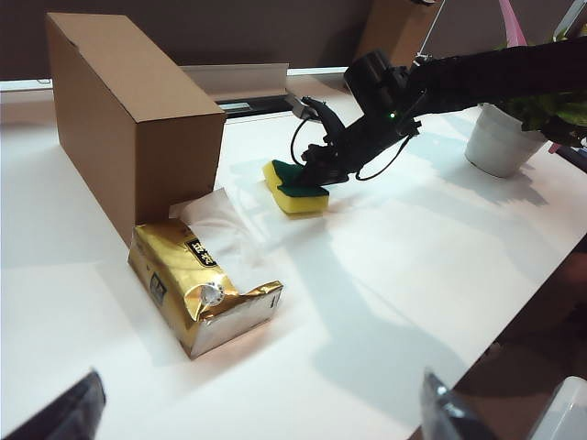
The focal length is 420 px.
The tissue pack lies ahead of the gripper tips, along the gripper axis, by 23.5 cm.
Lining my fingers up with the tissue pack takes a sideways move of 9.1 cm to the left.
Depth-wise, along the approach, the brown cardboard box near 141,128 lies in front of the fingers by 28.8 cm.
Laterally, the brown cardboard box near 141,128 lies away from the gripper tips by 13.1 cm to the left.
